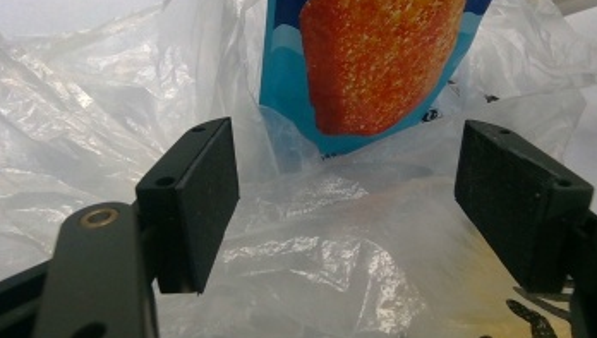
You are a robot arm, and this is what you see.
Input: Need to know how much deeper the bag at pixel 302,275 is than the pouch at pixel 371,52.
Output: 2.2 cm
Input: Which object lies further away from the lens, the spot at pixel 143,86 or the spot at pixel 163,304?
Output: the spot at pixel 143,86
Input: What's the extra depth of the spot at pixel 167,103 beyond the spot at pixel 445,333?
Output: 5.6 cm
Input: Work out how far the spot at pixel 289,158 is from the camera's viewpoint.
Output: 18.6 cm
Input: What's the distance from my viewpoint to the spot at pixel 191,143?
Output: 9.2 cm
